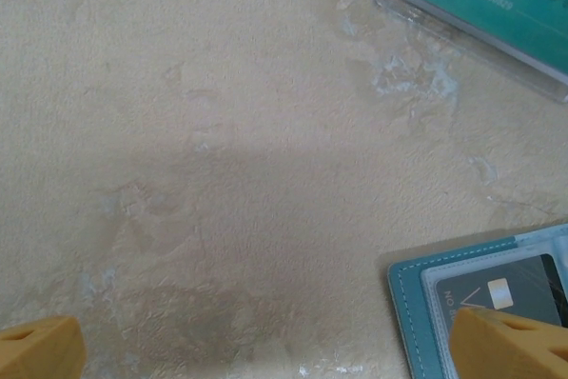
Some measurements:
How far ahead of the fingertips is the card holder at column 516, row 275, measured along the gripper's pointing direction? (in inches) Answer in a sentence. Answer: The forward offset of the card holder at column 516, row 275 from the gripper's fingertips along the gripper's pointing direction is 2.0 inches.
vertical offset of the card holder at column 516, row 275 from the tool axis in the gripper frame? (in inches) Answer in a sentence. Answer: For the arm to point straight at the card holder at column 516, row 275, its up/down shift in the end effector's frame is 0.9 inches down.
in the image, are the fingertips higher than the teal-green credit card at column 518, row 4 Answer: No.
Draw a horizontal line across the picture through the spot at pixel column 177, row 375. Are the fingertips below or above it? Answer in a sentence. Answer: In the picture, the fingertips are above the spot at pixel column 177, row 375.
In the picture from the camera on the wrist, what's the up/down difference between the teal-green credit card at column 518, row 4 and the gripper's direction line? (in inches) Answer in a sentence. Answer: The gripper's vertical error to the teal-green credit card at column 518, row 4, expressed in its own frame, is 3.0 inches up.
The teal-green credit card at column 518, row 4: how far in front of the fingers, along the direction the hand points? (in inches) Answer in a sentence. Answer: The axial distance from the jaws to the teal-green credit card at column 518, row 4 is 4.6 inches.
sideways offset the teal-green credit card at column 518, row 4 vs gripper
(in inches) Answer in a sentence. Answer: The lateral move that lines the hand up with the teal-green credit card at column 518, row 4 is 4.5 inches to the right.
